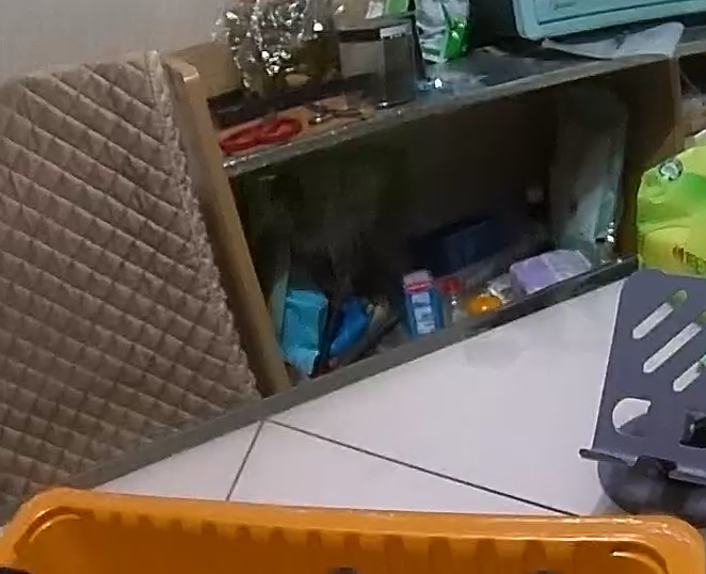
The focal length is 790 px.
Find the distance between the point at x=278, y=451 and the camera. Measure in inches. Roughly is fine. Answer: Roughly 17 inches from the viewpoint.
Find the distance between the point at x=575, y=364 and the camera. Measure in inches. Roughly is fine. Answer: Roughly 17 inches from the viewpoint.
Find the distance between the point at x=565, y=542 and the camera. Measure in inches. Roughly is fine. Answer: Roughly 9 inches from the viewpoint.
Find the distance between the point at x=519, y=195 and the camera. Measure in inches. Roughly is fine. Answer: Roughly 52 inches from the viewpoint.
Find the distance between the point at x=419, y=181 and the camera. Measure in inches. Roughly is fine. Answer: Roughly 52 inches from the viewpoint.
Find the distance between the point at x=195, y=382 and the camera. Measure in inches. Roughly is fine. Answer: Roughly 41 inches from the viewpoint.
